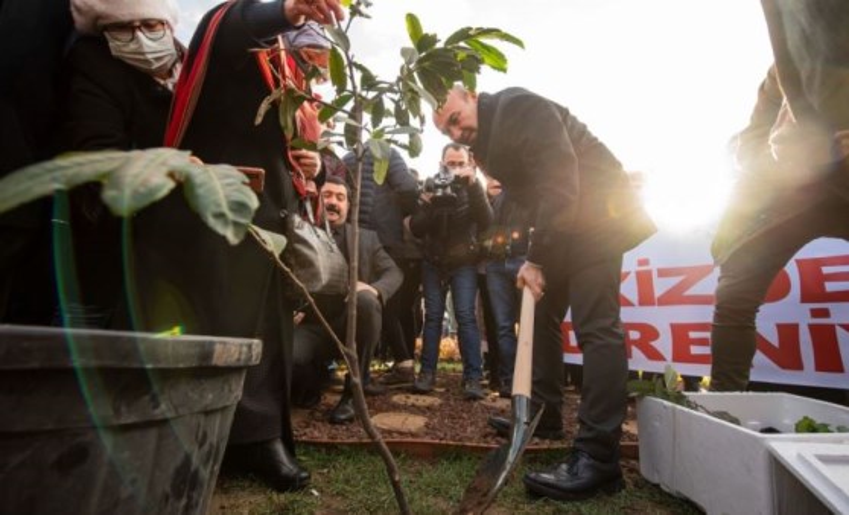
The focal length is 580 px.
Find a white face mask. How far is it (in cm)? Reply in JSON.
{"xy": [145, 52], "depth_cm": 136.9}
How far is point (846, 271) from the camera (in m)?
2.355
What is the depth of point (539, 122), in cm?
174.1
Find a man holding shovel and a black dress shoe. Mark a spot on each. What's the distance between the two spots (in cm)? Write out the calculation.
Man holding shovel: pixel (562, 265), depth ≈ 175.8 cm
Black dress shoe: pixel (575, 479), depth ≈ 148.7 cm
Offset in the image plane ≈ 54.7 cm
Depth offset = 175.8 - 148.7 = 27.1 cm
Distance = sqrt(offset in the image plane^2 + depth offset^2) = sqrt(54.7^2 + 27.1^2) = 61.0 cm
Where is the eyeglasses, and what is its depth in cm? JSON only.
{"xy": [133, 26], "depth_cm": 135.4}
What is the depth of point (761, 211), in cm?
163.1
